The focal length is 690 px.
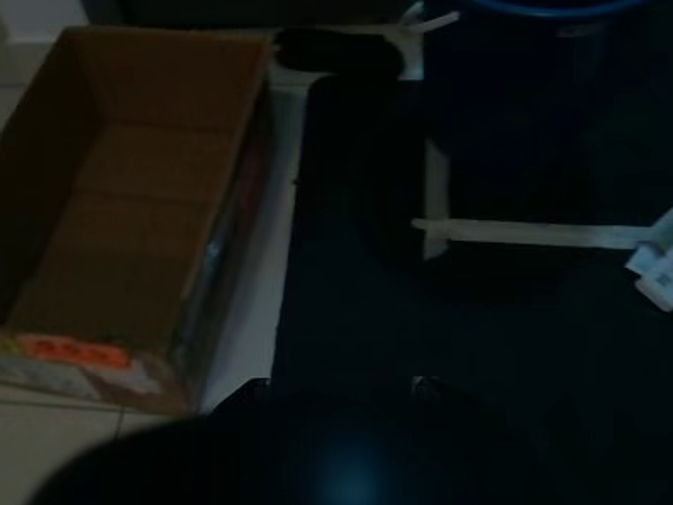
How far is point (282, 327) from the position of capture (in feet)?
2.425

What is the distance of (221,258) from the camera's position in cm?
70.0

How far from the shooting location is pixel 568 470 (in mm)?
635

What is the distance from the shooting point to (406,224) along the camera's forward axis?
802mm

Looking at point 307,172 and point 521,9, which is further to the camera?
point 307,172

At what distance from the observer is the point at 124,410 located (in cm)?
70.9

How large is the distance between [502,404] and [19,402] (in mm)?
505

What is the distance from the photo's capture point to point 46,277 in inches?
31.26

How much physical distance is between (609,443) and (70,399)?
54.2cm

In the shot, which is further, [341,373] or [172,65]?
[172,65]

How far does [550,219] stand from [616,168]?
11.0 cm

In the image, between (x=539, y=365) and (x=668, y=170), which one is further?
(x=668, y=170)

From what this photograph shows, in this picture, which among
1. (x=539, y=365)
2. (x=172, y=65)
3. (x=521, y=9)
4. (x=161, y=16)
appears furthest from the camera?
(x=161, y=16)

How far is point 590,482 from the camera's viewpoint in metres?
0.628

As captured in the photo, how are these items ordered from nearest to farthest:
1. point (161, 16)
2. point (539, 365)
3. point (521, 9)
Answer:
point (521, 9) → point (539, 365) → point (161, 16)

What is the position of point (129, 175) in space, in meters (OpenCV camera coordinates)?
(-0.261, -0.097, 0.869)

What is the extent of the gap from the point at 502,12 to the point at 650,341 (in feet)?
1.146

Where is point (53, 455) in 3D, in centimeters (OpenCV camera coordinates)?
(-29.1, 20.8, 68.5)

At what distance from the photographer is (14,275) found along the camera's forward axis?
0.765 m

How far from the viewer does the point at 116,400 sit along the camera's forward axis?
0.700 meters

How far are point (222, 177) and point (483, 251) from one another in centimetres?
29.9

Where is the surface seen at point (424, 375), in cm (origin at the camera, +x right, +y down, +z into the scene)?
(8.8, 12.4, 69.8)

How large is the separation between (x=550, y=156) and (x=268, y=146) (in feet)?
1.063
